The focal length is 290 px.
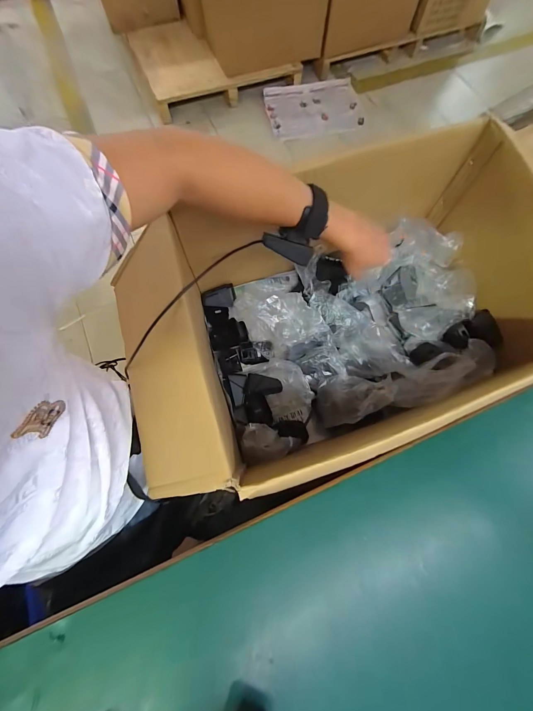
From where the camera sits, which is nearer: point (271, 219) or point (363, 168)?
point (271, 219)

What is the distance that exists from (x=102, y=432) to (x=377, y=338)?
1.360 feet

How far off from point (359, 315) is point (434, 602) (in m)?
0.49

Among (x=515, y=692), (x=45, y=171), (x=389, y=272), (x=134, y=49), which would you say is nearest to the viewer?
(x=45, y=171)

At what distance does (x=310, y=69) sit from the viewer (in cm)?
180.1

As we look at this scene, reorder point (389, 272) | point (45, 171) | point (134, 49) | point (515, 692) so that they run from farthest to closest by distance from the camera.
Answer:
1. point (134, 49)
2. point (389, 272)
3. point (515, 692)
4. point (45, 171)

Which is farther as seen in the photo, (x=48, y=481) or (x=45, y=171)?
(x=48, y=481)

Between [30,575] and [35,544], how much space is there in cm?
9.0

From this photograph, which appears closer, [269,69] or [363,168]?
[363,168]

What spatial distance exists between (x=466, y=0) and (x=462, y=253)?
7.644 feet

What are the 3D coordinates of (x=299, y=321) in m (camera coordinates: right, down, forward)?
(0.060, -0.061, 0.515)

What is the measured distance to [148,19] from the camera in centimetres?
175.3

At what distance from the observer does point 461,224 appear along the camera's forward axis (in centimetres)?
53.0

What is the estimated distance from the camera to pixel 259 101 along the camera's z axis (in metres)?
1.75

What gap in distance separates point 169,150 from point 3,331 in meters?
0.20

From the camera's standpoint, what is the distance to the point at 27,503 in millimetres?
285

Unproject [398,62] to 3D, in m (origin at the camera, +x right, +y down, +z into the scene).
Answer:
(0.895, -1.976, 1.942)

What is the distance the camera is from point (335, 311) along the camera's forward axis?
0.54 meters

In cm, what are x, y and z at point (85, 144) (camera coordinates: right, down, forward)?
(-13.4, -15.5, 21.2)

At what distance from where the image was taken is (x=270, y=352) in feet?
1.79

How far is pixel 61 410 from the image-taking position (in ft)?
0.85

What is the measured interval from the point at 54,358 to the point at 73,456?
0.504 feet

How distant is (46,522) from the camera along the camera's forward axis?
1.009ft
